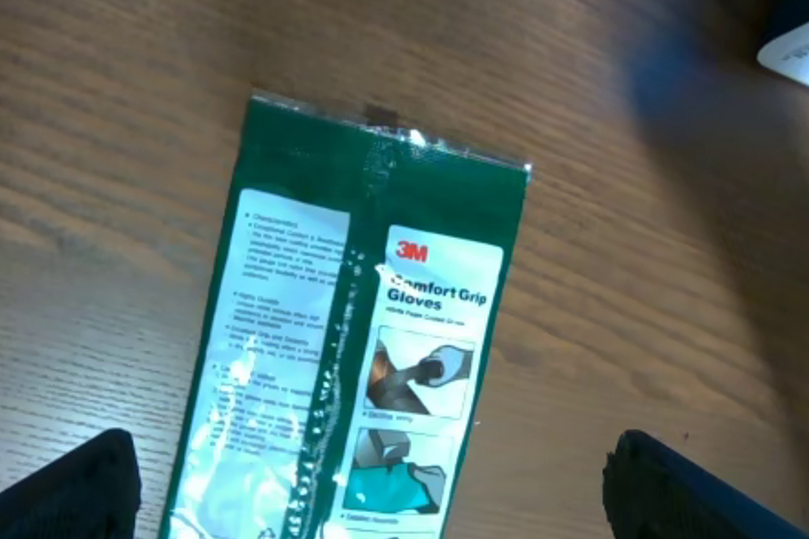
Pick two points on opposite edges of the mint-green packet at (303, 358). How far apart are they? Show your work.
Actual size ≈ 13.3 cm
Endpoints: (204, 336), (475, 397)
Size in the image = √((475 − 204)² + (397 − 336)²) = 278 px
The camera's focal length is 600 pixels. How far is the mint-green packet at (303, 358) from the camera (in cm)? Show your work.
Depth = focal length × actual size / size in the image = 600 × 13.3 / 278 = 28.7 cm
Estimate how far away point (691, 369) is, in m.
0.340
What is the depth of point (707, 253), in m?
0.338
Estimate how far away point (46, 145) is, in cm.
25.2
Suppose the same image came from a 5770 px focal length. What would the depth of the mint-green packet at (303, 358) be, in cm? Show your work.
Depth = focal length × actual size / size in the image = 5770 × 13.3 / 278 = 276.0 cm
